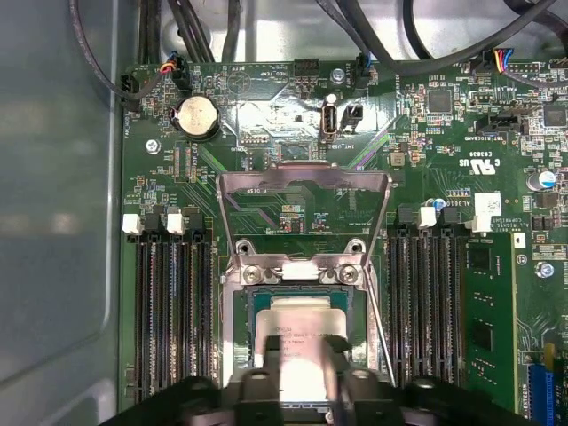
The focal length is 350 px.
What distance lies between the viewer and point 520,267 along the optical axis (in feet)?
0.566

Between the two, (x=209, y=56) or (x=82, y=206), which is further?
(x=209, y=56)

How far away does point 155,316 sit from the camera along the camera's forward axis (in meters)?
0.173

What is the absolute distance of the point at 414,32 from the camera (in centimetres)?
18.4

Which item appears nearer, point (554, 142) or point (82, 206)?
point (82, 206)

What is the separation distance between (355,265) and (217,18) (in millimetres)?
158

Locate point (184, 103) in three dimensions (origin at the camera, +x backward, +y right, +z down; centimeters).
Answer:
(-17.5, -4.9, -5.7)

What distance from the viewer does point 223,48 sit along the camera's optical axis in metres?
0.197

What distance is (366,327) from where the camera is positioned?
0.170 metres

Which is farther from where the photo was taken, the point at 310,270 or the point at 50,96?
the point at 310,270

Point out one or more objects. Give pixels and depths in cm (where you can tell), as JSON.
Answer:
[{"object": "locking lever", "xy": [379, 324], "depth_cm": 17.0}, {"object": "cpu cover", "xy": [302, 176]}]

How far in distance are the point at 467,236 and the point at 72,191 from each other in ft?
0.571

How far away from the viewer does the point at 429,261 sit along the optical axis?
0.171 meters

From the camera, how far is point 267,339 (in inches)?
6.01

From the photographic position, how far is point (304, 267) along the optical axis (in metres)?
0.170

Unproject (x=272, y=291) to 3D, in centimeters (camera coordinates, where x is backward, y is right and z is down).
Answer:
(-16.8, -0.5, 3.6)

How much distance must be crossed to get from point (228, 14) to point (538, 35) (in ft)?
0.563

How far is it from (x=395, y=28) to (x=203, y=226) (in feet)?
0.493
